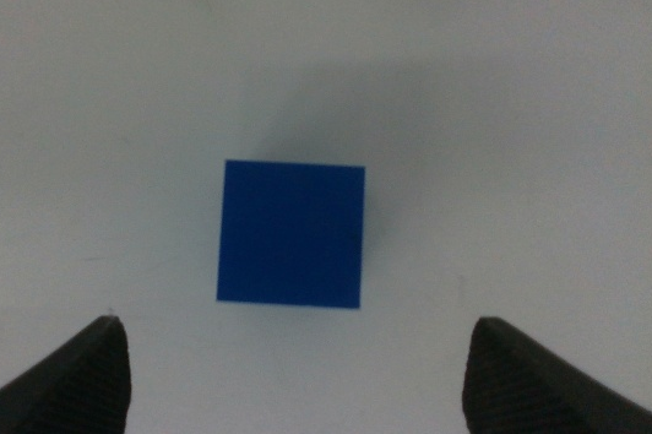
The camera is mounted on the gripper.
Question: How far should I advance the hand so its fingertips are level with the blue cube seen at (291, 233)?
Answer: about 7 centimeters

